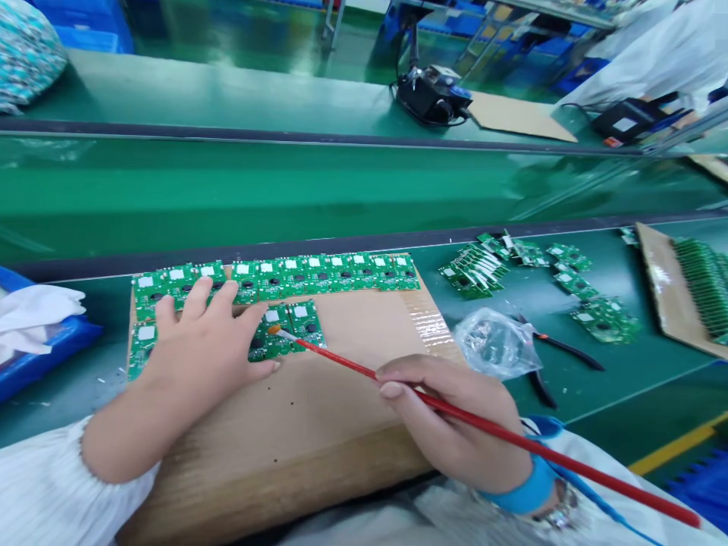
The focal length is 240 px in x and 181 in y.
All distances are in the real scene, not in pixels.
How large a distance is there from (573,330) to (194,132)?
802 mm

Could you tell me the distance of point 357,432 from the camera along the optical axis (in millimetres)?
236

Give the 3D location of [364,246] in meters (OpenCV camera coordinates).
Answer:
(-0.003, -0.055, 0.388)

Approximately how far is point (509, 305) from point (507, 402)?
333 millimetres

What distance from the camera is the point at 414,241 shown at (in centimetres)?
43.3

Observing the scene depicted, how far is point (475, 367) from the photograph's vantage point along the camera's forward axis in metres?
0.330

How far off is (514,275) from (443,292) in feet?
0.527

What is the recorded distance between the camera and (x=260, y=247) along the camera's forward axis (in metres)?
0.311

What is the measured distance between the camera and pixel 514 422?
0.151 meters

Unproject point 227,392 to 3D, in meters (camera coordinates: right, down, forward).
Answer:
(-0.100, 0.118, 0.159)

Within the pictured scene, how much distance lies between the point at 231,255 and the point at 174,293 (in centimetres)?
9.9

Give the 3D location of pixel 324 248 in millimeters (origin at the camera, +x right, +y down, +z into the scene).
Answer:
(-61, -50, 355)

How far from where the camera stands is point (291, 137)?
0.463 m

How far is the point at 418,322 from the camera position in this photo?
332 mm

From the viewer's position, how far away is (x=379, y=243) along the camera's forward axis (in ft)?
1.313

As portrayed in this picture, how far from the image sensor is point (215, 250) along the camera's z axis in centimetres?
29.2
